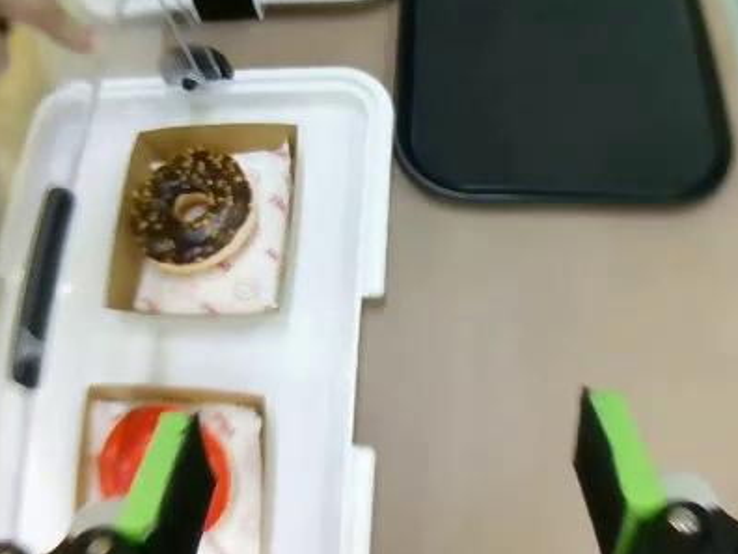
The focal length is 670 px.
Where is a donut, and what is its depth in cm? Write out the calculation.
Position in the image: (192, 211)
Endpoints: (141, 242), (246, 182)
Apparent span = √((246 − 141)² + (242 − 182)²) = 121 px
True span ≈ 8.8 cm
Distance = focal length × true span / apparent span = 670 × 8.8 / 121 = 48.7 cm
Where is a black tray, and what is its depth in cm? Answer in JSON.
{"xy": [556, 71], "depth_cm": 51.6}
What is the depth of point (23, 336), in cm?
26.7
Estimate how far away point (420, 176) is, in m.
0.49
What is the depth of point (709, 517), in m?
0.09
